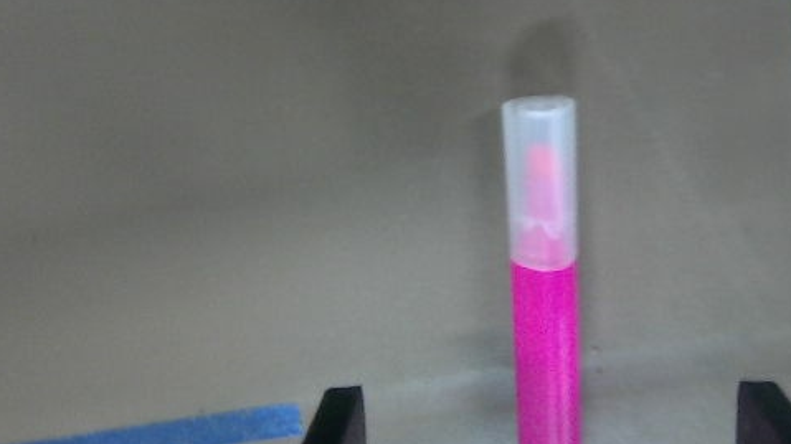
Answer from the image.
<question>In 3D, how far are the fingertips from the pink pen located at 537,122? A rough figure will do.</question>
<answer>Approx. 6 cm.</answer>
